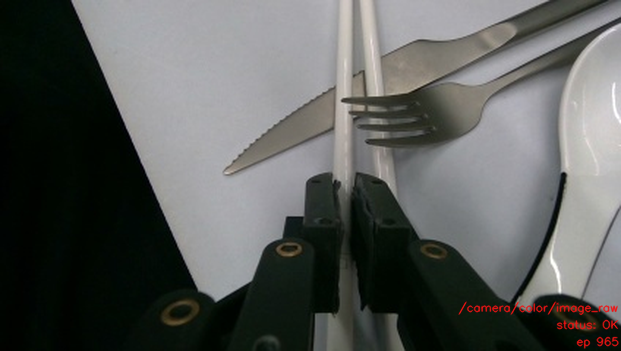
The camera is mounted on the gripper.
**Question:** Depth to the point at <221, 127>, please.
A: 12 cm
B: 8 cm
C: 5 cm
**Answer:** A

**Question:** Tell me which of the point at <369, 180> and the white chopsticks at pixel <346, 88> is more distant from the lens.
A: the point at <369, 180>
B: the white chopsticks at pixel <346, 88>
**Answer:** B

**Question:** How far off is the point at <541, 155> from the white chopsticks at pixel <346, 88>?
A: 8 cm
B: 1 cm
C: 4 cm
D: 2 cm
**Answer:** A

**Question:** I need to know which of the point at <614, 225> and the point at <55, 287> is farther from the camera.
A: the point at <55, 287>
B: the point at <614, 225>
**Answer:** A

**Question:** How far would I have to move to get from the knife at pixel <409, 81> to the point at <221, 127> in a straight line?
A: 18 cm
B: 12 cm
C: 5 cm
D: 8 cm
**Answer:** D

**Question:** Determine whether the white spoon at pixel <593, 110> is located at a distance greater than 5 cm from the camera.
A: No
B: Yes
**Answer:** B

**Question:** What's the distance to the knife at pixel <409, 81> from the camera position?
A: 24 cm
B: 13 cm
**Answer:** B

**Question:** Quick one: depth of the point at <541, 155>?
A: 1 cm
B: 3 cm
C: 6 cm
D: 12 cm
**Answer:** D

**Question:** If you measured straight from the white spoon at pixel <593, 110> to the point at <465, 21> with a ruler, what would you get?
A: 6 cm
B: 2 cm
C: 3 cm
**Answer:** A

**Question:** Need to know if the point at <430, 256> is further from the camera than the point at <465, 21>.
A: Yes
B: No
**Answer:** B

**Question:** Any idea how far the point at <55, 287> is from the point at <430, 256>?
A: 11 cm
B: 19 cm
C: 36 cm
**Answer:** B

